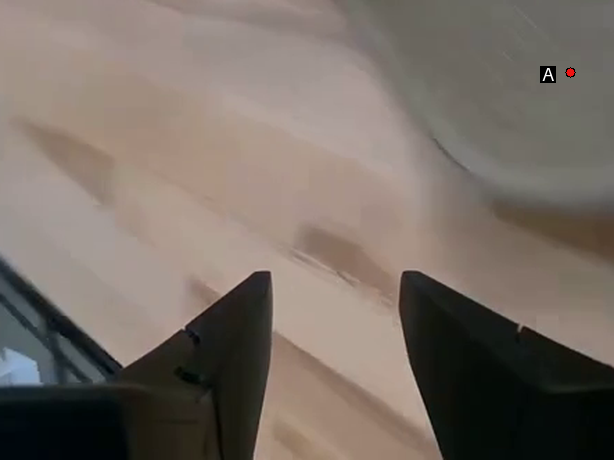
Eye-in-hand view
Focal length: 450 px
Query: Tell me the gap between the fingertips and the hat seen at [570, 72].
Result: About 3.3 in.
